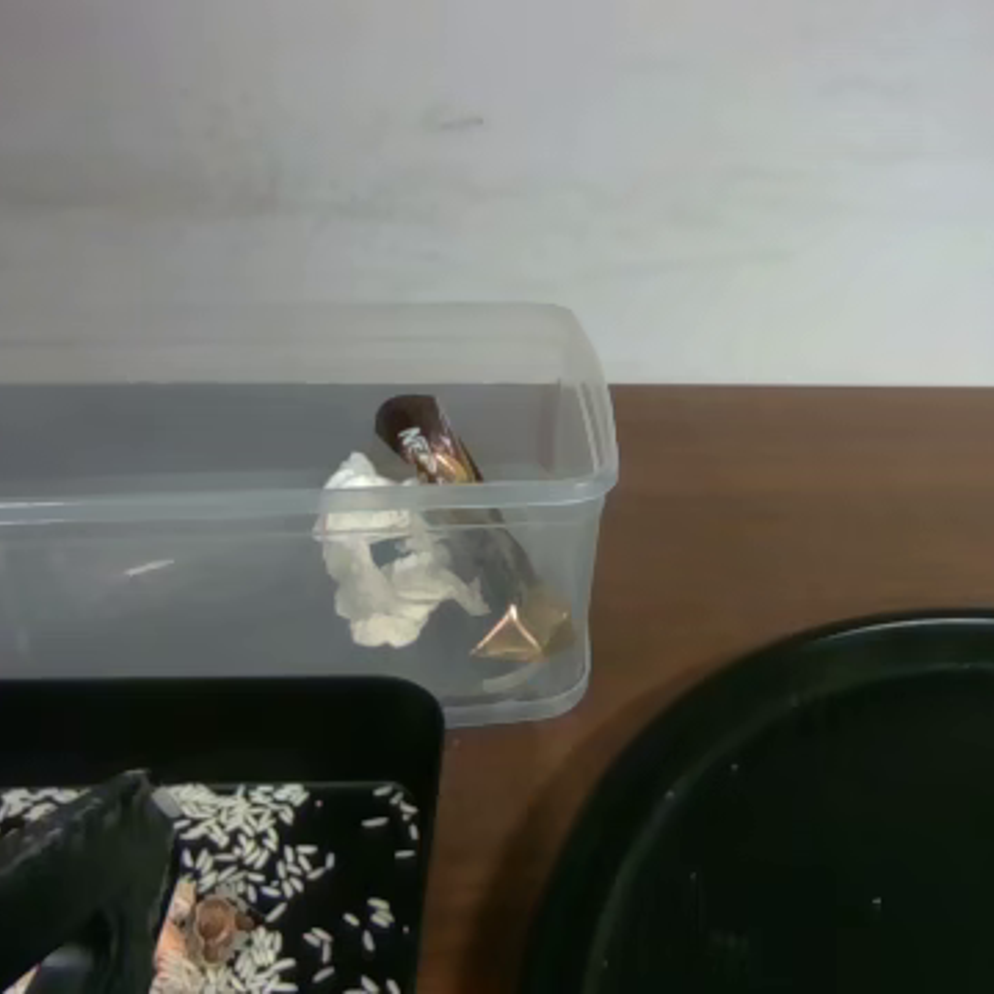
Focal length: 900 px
How far does the arm still need to advance before the fingertips are even with the black tray @ 802,854 in millimetres? -> About 138 millimetres.
In the wrist camera, up or down from the end effector centerline, how far is the black tray @ 802,854 in millimetres? -> 157 millimetres down.
How far should you strafe to line up with the black tray @ 802,854 in millimetres? -> 59 millimetres to the right.
